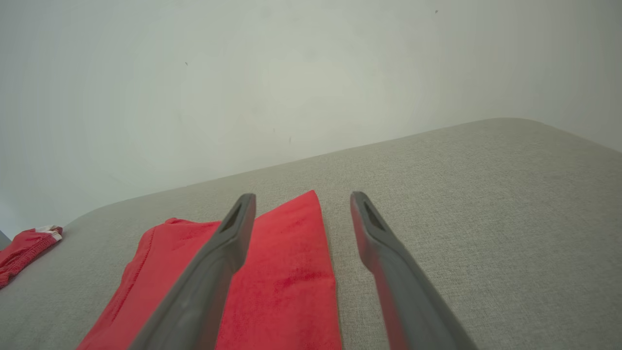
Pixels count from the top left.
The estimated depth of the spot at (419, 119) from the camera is 589mm.
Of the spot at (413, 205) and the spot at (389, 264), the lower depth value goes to the spot at (389, 264).
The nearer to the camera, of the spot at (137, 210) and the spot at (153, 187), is the spot at (137, 210).
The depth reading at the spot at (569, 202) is 217mm.
